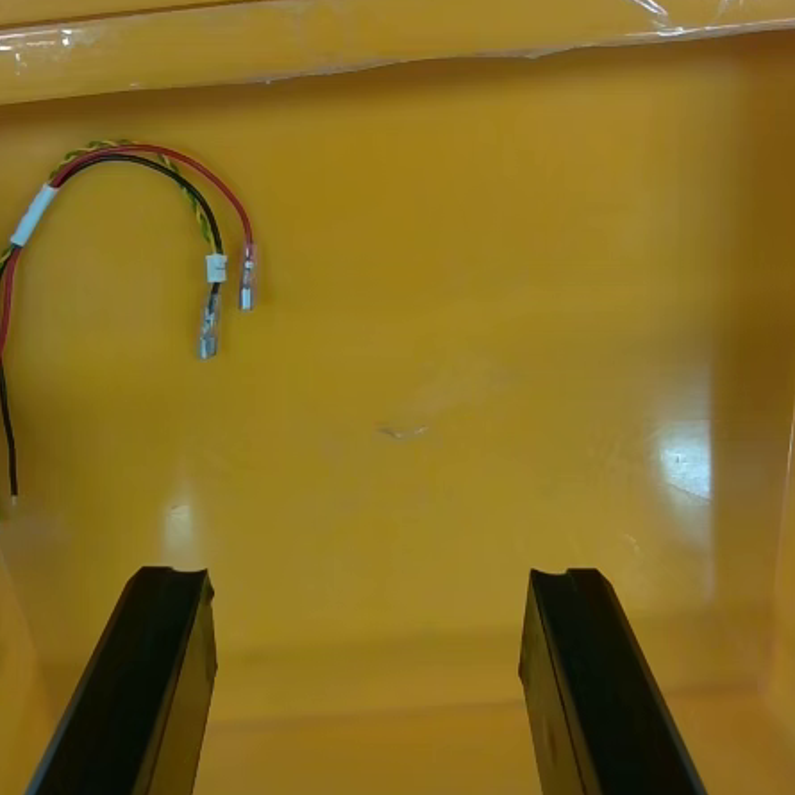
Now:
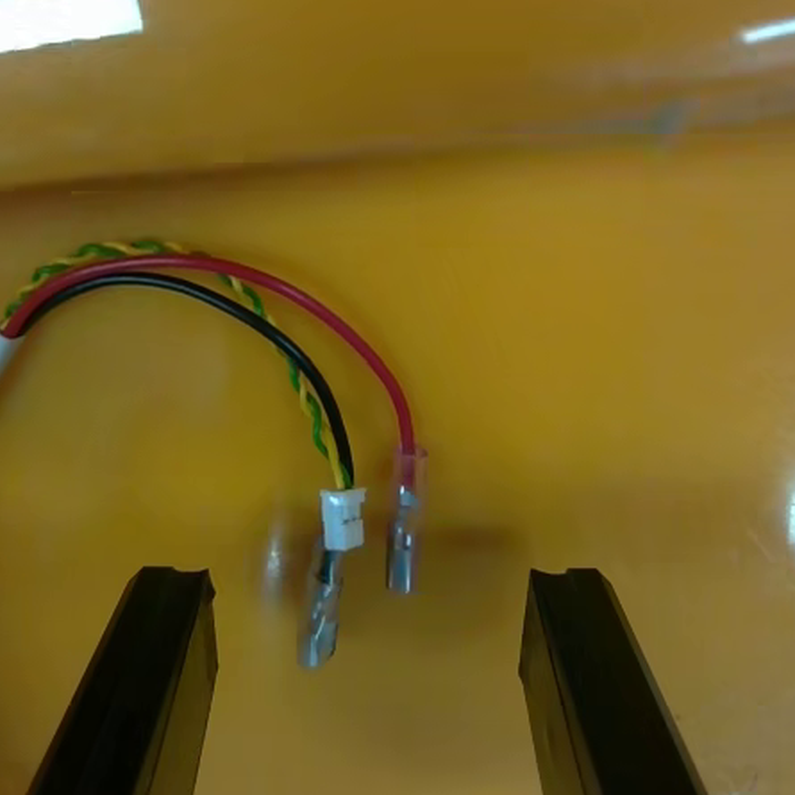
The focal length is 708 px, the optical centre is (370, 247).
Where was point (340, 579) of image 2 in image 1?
[218, 310]
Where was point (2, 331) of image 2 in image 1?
[49, 184]
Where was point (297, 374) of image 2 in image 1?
[195, 203]
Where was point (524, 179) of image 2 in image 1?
[294, 111]
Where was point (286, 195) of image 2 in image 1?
[189, 118]
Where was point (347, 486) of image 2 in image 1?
[218, 253]
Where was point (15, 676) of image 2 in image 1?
[45, 381]
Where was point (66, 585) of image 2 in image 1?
[76, 324]
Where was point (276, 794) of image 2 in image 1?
[188, 442]
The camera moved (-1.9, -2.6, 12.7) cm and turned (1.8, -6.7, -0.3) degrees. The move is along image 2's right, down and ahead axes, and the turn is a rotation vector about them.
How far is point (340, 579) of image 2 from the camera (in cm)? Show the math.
In image 1: (218, 310)
Lens distortion: small
With the camera's turn undone = (218, 310) rotated by (-1.8, 6.7, 0.3) degrees = (302, 331)
Shift in y = 331 - 579 = -248 px
Pixels from centre = 331 - 247 = 84 px
Depth = (focal length · move down - pixels from centre · move ahead) / shift = (708 · (-2.6) - 84 · 12.7) / (-248) = (-1840.8 - 1066.8) / (-248) = -2907.6 / (-248) = 11.7 cm
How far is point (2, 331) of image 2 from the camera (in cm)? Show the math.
In image 1: (49, 184)
Lens distortion: small
With the camera's turn undone = (49, 184) rotated by (-1.8, 6.7, 0.3) degrees = (145, 207)
Shift in x = 145 - 2 = 143 px
Pixels from centre = 145 - 370 = -225 px
Depth = (focal length · move right - pixels from centre · move ahead) / shift = (708 · (-1.9) - (-225) · 12.7) / 143 = (-1345.2 - (-2857.5)) / 143 = 1512.3 / 143 = 10.6 cm
